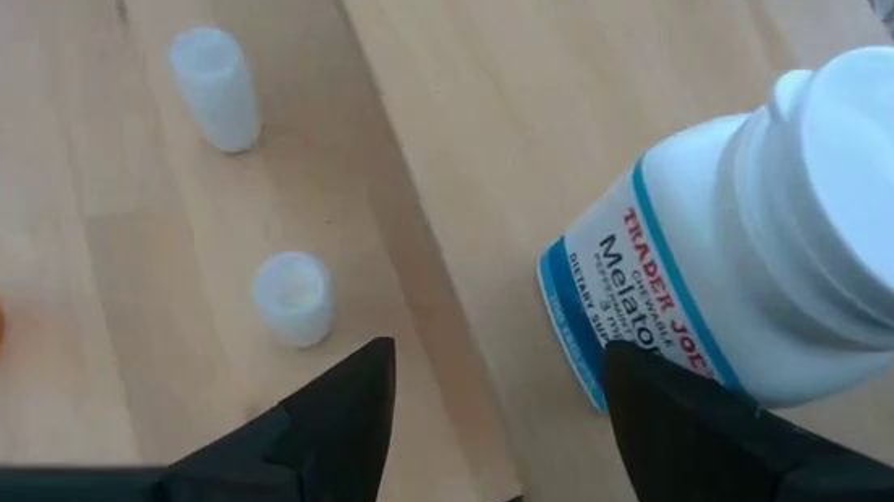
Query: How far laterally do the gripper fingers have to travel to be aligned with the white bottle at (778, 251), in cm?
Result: 3.8 to the right
